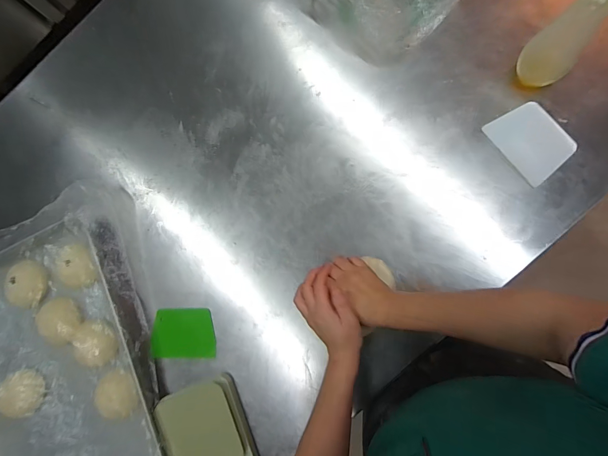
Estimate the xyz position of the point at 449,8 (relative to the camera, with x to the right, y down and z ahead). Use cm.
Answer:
(26.4, -40.0, 59.1)

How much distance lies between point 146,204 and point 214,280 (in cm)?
21.4

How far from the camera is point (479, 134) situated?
574 mm

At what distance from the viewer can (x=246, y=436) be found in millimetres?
572

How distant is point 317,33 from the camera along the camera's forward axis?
64.9 cm

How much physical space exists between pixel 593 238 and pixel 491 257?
1.243 metres

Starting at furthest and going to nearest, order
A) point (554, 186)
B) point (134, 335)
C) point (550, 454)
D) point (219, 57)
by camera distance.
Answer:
point (219, 57)
point (134, 335)
point (554, 186)
point (550, 454)

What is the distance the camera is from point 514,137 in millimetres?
554

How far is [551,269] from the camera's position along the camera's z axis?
1.488 m

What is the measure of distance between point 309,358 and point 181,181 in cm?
42.6

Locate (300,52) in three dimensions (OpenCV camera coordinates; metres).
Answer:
(-0.008, -0.349, 0.647)

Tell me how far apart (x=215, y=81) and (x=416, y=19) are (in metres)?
0.402

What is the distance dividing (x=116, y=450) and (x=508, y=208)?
0.833 m

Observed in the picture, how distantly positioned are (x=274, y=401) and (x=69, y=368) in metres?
0.412

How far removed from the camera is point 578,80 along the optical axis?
54.3 centimetres

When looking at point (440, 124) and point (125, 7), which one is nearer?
point (440, 124)

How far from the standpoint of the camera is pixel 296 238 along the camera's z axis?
611 millimetres

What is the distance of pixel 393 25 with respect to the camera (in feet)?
1.850

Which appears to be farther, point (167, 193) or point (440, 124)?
point (167, 193)

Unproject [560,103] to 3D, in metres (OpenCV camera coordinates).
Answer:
(0.433, -0.211, 0.548)

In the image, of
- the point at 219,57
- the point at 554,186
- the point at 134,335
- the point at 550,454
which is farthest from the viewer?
the point at 219,57

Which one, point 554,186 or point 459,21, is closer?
point 554,186

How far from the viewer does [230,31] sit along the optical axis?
674 mm
